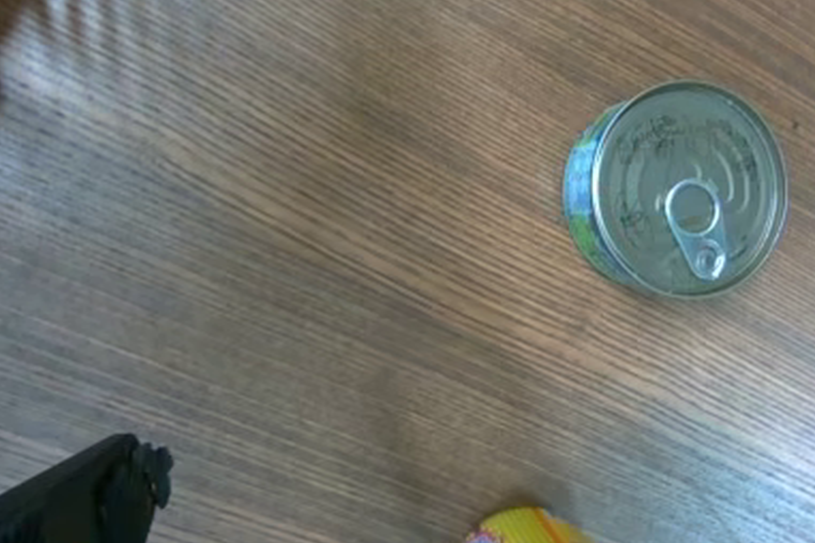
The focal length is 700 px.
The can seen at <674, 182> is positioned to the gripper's right.
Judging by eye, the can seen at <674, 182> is 24cm from the camera.
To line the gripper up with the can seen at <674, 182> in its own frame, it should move 6cm to the right and 2cm down.
